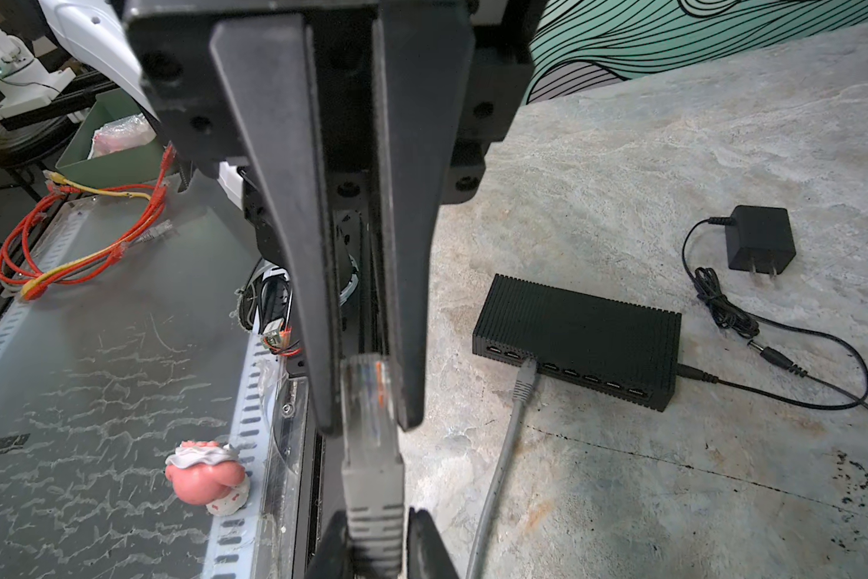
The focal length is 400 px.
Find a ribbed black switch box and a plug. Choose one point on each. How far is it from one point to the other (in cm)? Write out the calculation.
Ribbed black switch box: pixel (603, 344), depth ≈ 29.5 cm
Plug: pixel (759, 234), depth ≈ 32.2 cm
Offset across the image ≈ 16.4 cm
Depth offset = 32.2 - 29.5 = 2.7 cm
Distance = sqrt(offset across the image^2 + depth offset^2) = sqrt(16.4^2 + 2.7^2) = 16.6 cm
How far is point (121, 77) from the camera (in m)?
0.309
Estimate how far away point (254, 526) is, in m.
0.298
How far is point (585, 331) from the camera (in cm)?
30.5
